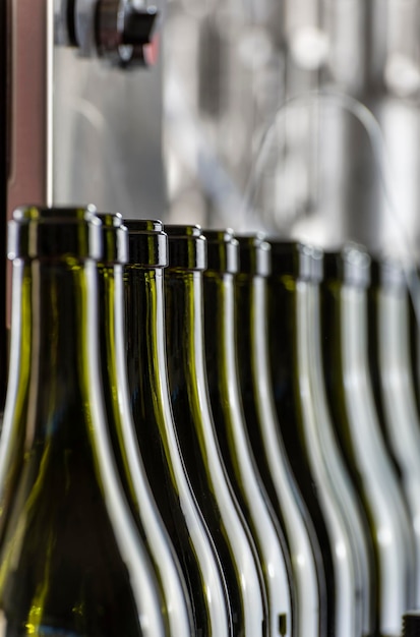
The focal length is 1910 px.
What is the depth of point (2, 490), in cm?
63.9
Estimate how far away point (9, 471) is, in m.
0.639
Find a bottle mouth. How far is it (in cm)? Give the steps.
Pixel: (55, 233)
Opposite edges: (8, 234), (101, 233)
Apparent size = sqrt((101 - 8)^2 + (234 - 233)^2) = 93 px
True size: about 2.9 cm
Distance = focal length * true size / apparent size = 1910 * 2.9 / 93 = 59.6 cm
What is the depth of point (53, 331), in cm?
60.7
